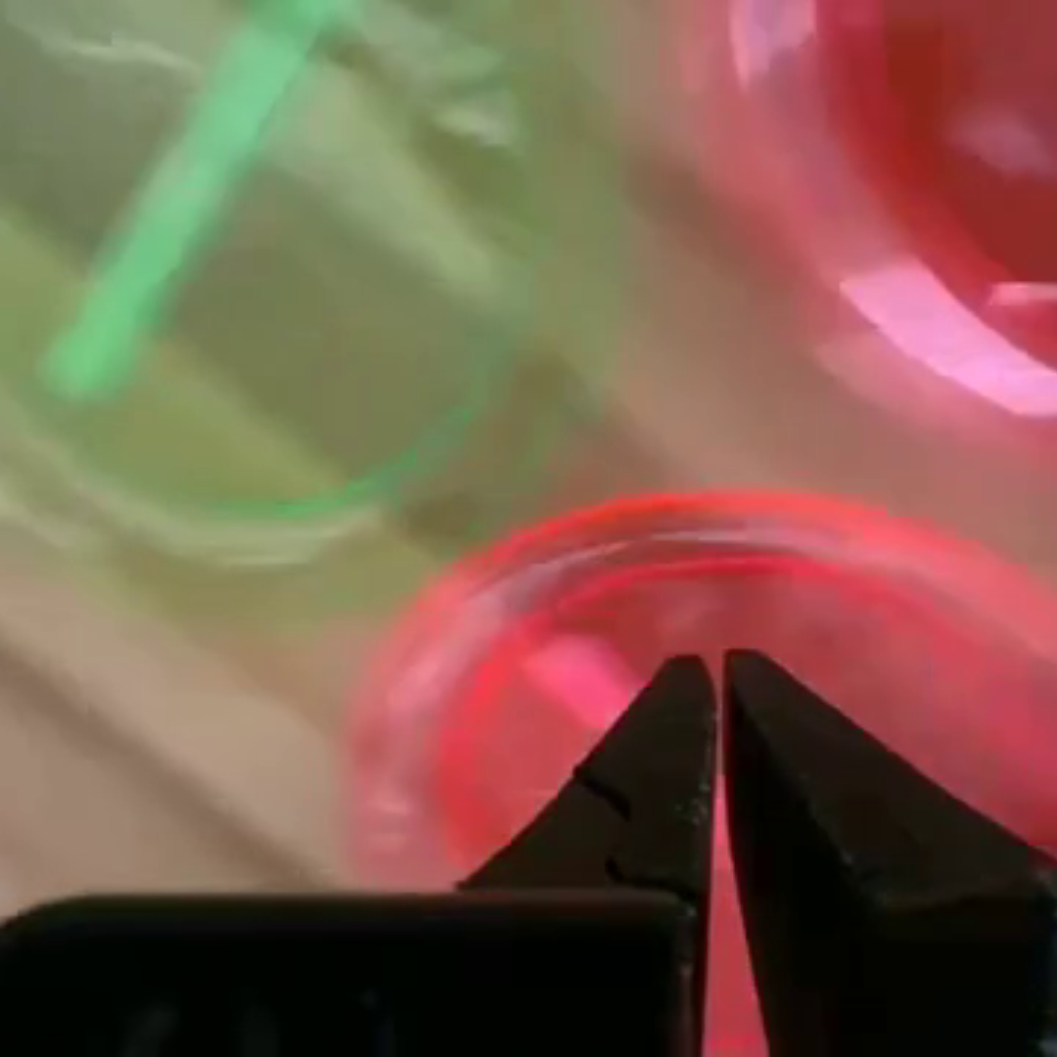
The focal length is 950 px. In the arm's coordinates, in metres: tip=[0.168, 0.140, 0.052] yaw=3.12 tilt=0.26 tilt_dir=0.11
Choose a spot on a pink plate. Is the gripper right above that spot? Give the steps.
Pink plate: pixel (782, 635)
Where the gripper would land: (781, 499)
Gap right in the image: about 0.002 m
Gap up in the image: about -0.027 m
Image right, in the arm's axes = (cos(yaw), sin(yaw)) = (cos(3.12), sin(3.12)) = (-1.000, 0.022)
Image up, in the arm's axes = (-sin(yaw), cos(yaw)) = (-0.022, -1.000)
Move = gap right * image right + gap up * image up = 0.002 * (-1.000, 0.022) + (-0.027) * (-0.022, -1.000) = (-0.001, 0.027) m
New position = tip + move = (0.168, 0.140) + (-0.001, 0.027) = (0.167, 0.167) m
Length of the move = sqrt((-0.001)^2 + 0.027^2) = 0.027 m
Lined up (within 0.02 m)? 0.027 >= 0.02, so no
